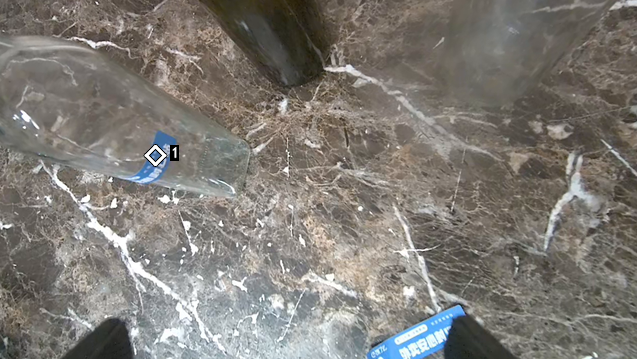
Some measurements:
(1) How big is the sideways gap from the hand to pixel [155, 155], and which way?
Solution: left: 8.1 cm
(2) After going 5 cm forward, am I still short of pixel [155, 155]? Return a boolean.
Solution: true
